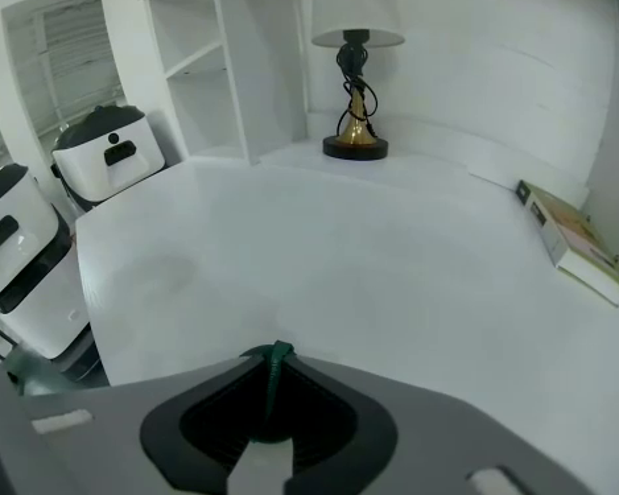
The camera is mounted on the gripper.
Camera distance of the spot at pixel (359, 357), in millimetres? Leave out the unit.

112

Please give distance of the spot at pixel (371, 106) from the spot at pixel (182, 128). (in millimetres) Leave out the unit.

494

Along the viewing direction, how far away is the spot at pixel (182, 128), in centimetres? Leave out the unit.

44.8

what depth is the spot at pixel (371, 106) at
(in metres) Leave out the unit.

0.406

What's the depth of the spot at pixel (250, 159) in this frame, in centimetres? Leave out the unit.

38.7

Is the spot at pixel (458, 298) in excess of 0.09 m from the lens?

Yes.

